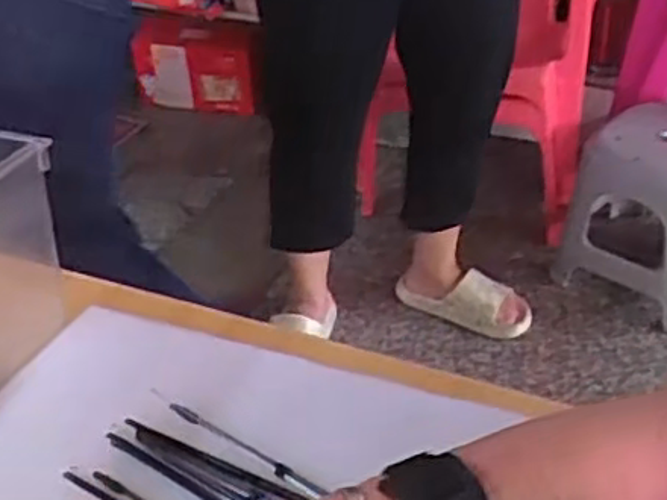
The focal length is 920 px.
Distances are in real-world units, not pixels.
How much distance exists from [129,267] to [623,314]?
102.4 centimetres

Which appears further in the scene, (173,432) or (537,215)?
(537,215)

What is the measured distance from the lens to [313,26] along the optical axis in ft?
4.484

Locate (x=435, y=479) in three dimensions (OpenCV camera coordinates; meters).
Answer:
(0.043, 0.097, 0.390)

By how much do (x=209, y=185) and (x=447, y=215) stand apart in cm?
74.1

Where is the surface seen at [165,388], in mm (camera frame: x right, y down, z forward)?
(-102, 85, 571)

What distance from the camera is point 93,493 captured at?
510 millimetres

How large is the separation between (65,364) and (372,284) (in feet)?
4.229

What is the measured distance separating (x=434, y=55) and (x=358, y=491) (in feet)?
3.674

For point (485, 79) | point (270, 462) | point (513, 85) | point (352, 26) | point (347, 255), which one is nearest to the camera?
point (270, 462)

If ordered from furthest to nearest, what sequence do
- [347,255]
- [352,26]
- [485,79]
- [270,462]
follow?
[347,255] → [485,79] → [352,26] → [270,462]

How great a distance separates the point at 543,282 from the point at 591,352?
0.203 meters

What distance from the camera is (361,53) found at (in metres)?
1.396

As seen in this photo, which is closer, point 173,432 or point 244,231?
point 173,432

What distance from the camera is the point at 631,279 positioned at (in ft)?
5.673

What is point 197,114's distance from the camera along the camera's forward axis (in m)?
2.506

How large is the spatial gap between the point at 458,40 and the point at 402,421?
3.302 ft

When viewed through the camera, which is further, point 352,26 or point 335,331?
point 335,331

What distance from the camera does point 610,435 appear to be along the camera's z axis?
1.329ft

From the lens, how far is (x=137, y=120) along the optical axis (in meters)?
2.449

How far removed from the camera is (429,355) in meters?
1.661

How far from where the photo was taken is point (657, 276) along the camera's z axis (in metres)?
1.689

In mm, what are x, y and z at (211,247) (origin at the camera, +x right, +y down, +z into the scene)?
(-256, -5, 1954)
